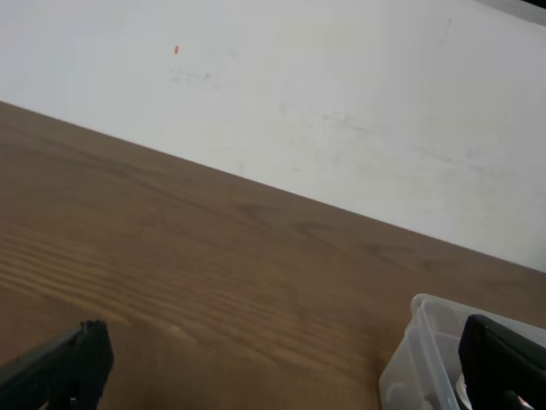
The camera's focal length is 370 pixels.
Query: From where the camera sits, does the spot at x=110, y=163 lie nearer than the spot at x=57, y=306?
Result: No
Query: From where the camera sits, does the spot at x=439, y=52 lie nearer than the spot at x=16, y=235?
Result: No
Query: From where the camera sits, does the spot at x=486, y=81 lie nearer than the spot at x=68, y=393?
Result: No
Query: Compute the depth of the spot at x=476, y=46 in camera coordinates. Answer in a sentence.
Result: The spot at x=476, y=46 has a depth from the camera of 511 mm.
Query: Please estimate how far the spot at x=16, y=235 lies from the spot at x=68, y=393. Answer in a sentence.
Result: As the crow flies, the spot at x=16, y=235 to the spot at x=68, y=393 is 362 mm.
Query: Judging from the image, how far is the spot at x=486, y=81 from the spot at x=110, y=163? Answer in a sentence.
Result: The vector from the spot at x=486, y=81 to the spot at x=110, y=163 has a length of 562 mm.
